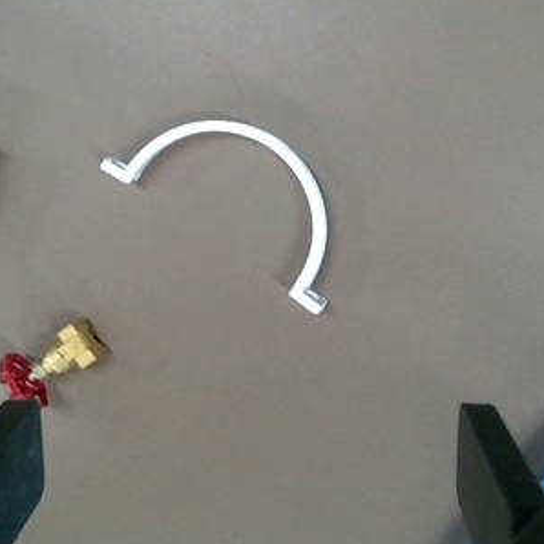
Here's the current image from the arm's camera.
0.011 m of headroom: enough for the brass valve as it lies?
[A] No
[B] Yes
A
